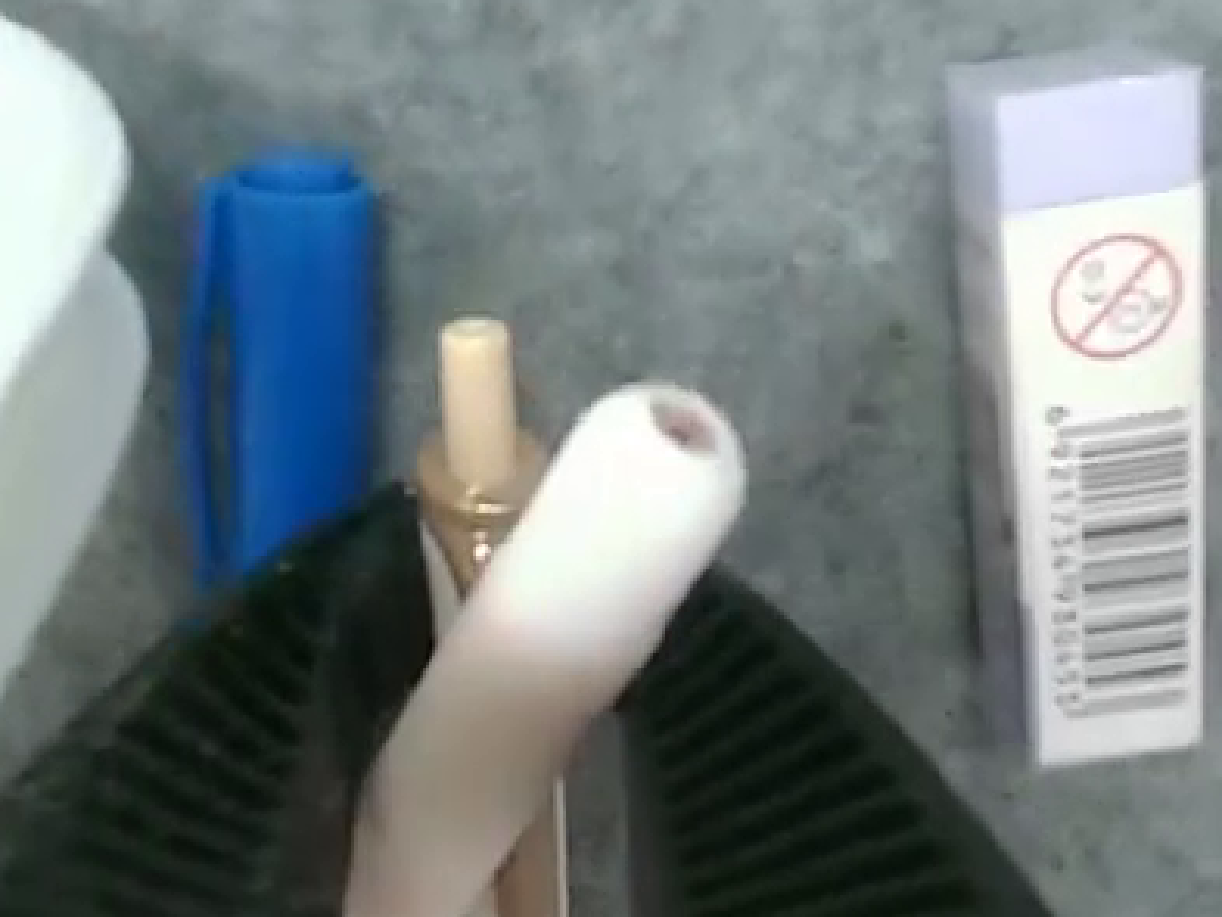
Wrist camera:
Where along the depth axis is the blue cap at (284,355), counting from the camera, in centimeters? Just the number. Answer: 11.7
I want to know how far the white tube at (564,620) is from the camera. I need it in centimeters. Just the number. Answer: 10.0
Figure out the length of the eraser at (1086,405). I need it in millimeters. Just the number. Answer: 60
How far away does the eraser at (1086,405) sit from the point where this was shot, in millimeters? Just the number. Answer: 111
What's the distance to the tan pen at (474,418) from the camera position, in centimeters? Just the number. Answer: 11.7
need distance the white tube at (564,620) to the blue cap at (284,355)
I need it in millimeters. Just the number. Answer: 34
